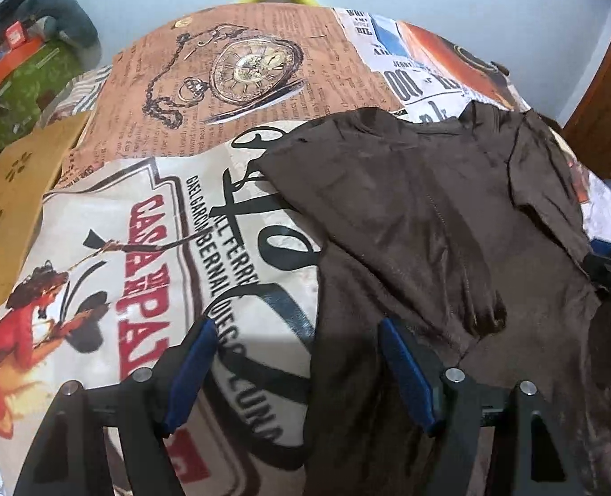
Question: Can you tell me which is farther away, the printed cloth seen at (x=217, y=238) or the small dark brown shirt seen at (x=431, y=212)?
Answer: the printed cloth

Question: Is point (x=71, y=322) nearer the camera than point (x=244, y=472) is? Write 1 for yes and 0 for no.
Answer: 0

Question: Estimate the camera's range to point (x=259, y=51). Measure in inches.
Answer: 11.6 inches

